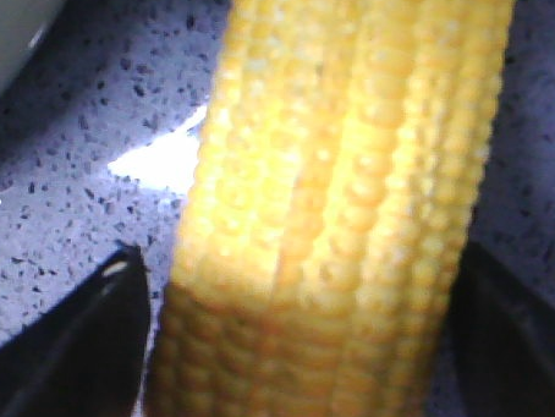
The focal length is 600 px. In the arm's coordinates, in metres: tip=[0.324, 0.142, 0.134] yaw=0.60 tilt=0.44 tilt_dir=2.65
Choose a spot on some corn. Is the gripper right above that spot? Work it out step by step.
Corn: pixel (355, 104)
Where the gripper would land: (301, 287)
Gap right in the image ≈ 0.015 m
Gap up in the image ≈ 0.034 m
Image right, in the arm's axes = (cos(yaw), sin(yaw)) = (cos(0.60), sin(0.60)) = (0.825, 0.565)
Image up, in the arm's axes = (-sin(yaw), cos(yaw)) = (-0.565, 0.825)
Move = gap right × image right + gap up × image up = 0.015 × (0.825, 0.565) + 0.034 × (-0.565, 0.825) = (-0.007, 0.037) m
Goal = tip + move = (0.324, 0.142) + (-0.007, 0.037) = (0.317, 0.179) m
Distance to move = √((-0.007)² + 0.037²) = 0.038 m
Lined up (within 0.02 m)? 0.038 ≥ 0.02, so no
